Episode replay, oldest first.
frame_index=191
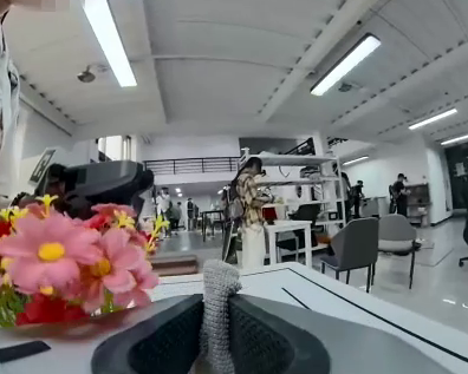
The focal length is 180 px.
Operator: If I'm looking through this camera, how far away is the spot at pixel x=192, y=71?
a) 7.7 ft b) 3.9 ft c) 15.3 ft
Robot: a
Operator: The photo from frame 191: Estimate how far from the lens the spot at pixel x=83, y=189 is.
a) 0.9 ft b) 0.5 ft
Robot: b
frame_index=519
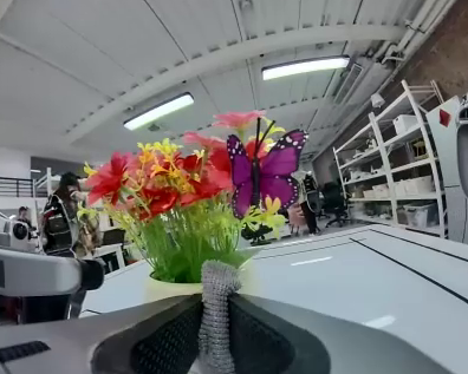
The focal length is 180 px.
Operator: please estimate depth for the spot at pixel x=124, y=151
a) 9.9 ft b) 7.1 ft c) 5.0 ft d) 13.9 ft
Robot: d
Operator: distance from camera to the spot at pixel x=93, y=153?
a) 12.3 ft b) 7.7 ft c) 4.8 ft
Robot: a
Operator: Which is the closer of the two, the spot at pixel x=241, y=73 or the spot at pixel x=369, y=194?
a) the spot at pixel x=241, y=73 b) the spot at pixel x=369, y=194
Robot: a
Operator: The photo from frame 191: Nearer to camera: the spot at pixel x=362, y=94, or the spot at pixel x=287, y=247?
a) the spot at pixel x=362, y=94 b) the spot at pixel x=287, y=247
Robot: b
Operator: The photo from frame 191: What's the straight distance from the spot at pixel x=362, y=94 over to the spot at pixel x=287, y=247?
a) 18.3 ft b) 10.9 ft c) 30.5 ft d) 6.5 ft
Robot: b
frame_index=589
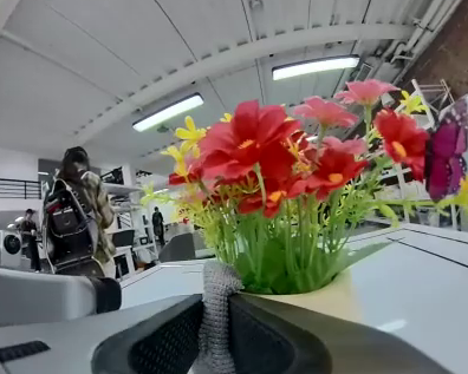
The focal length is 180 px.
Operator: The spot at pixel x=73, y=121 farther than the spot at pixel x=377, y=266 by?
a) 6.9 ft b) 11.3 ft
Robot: a
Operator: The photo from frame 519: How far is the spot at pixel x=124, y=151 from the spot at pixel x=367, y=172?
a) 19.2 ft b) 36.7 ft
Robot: a
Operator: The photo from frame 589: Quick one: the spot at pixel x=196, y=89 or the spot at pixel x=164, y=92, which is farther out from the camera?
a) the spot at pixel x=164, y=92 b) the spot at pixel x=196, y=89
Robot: b
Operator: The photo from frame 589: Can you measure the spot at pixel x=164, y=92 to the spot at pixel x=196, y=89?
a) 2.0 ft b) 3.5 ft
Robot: a
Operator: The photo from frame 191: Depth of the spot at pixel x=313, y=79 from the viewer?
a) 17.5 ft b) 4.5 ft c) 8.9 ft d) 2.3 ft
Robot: c
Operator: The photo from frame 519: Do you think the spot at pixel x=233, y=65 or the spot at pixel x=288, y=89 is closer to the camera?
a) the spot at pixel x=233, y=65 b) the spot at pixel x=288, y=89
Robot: a
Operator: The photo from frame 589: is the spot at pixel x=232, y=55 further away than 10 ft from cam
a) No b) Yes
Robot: a
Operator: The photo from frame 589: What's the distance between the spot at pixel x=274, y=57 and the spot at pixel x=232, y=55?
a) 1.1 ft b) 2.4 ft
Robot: b
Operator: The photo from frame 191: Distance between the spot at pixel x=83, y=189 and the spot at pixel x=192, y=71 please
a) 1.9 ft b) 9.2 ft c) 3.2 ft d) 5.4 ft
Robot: b
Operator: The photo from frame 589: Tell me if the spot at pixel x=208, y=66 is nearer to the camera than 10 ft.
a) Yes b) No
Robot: a
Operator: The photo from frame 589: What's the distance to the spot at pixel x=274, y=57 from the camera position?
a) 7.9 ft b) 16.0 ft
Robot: a
